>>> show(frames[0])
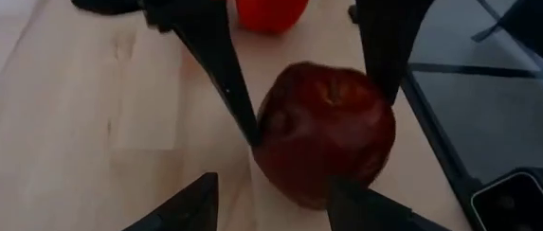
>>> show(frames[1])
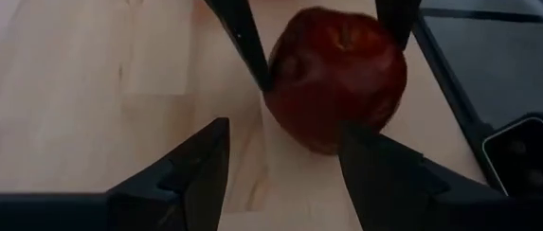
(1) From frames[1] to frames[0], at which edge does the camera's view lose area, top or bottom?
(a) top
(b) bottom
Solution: b
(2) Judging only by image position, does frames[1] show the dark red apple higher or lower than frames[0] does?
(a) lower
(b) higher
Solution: b
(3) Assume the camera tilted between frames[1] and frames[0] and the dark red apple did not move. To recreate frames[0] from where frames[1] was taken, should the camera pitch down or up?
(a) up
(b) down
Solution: a
